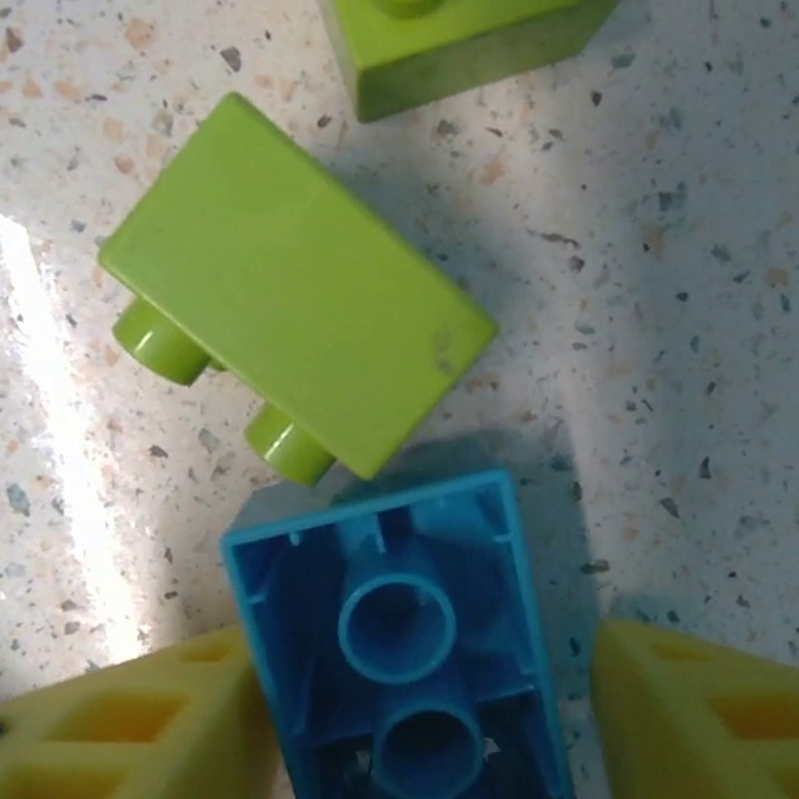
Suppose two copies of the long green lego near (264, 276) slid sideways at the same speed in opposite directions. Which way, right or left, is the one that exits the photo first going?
left

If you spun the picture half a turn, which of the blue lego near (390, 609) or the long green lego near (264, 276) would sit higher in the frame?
the blue lego

